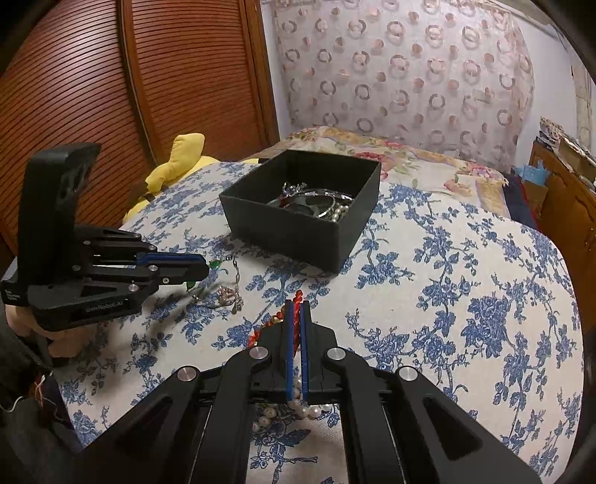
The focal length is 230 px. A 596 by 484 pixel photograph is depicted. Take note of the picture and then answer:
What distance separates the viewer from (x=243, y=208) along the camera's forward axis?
204 millimetres

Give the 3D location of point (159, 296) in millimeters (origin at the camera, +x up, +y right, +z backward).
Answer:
(-46, -140, -202)

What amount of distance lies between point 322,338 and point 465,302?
0.489 feet

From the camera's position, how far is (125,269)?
0.416ft

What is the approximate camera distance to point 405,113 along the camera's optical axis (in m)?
1.519

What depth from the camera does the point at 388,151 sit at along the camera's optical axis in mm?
1099

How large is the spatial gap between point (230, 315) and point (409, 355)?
143mm

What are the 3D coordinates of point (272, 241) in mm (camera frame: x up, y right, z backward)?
(9, -23, -215)

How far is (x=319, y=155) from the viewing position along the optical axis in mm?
264

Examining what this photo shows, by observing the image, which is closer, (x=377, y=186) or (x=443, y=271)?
(x=443, y=271)

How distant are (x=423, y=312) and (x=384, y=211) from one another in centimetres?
13.6

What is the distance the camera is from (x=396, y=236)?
0.223m

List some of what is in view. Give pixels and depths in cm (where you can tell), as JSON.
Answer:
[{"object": "chain", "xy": [229, 294]}, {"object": "yellow plush", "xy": [179, 160], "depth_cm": 58.7}, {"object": "red cord bracelet", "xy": [294, 317]}]

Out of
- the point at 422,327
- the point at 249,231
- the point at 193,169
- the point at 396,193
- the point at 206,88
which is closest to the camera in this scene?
the point at 422,327

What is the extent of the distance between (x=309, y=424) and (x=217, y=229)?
0.759ft

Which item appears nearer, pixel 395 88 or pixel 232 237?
pixel 232 237

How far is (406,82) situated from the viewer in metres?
1.325

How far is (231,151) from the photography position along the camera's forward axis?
3.613ft
